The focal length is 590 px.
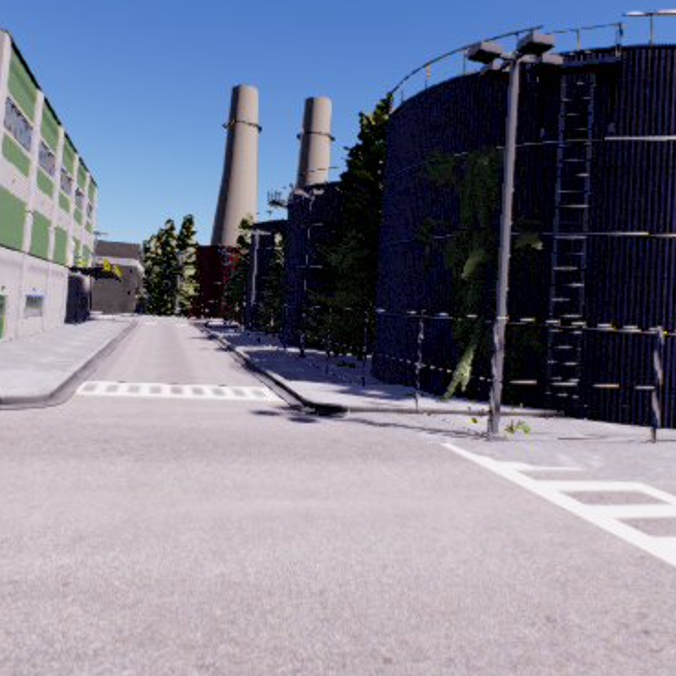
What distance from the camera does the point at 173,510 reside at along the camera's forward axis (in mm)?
8803

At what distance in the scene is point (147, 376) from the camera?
22.8 meters

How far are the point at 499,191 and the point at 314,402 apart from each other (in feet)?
32.7

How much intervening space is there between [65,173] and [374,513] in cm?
4545

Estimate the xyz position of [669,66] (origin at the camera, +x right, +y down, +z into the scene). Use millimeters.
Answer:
(10626, -8794, 18737)

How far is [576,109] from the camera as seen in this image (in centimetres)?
1947

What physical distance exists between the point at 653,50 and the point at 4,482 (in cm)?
2159

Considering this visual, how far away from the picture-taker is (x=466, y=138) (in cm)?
2168

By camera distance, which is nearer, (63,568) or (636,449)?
(63,568)

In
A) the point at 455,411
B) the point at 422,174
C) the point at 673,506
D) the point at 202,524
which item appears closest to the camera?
the point at 202,524

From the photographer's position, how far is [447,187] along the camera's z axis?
22.2 metres

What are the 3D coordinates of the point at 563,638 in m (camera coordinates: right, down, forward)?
(2.22, 2.95, 6.30)

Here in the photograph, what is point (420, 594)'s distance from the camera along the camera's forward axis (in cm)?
693

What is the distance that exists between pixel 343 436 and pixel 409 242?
11.7m

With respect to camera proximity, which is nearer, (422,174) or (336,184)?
(422,174)

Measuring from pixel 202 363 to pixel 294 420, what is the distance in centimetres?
1377

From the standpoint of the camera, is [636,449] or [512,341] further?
[512,341]

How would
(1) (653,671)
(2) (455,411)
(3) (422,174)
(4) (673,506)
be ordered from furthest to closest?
1. (3) (422,174)
2. (2) (455,411)
3. (4) (673,506)
4. (1) (653,671)

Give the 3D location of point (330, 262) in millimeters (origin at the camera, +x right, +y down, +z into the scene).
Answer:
(-545, -4904, 36916)

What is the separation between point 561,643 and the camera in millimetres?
6196

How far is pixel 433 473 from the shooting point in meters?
12.1

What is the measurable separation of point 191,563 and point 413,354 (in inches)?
684

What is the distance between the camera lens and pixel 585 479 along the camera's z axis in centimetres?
1270
